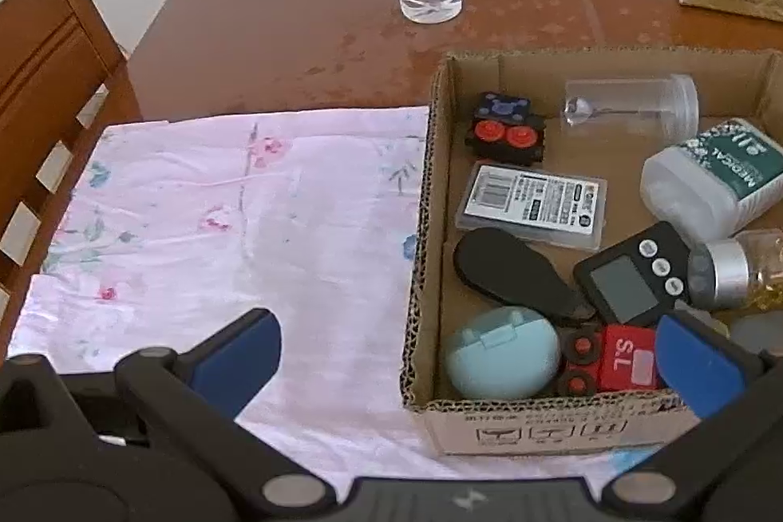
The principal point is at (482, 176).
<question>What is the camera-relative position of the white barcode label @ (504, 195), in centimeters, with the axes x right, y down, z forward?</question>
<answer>(2.2, 1.2, 36.5)</answer>
